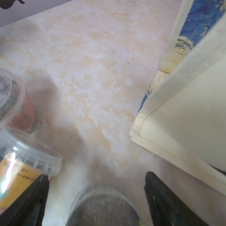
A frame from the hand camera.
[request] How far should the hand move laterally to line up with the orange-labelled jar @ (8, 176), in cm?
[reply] left 7.0 centimeters
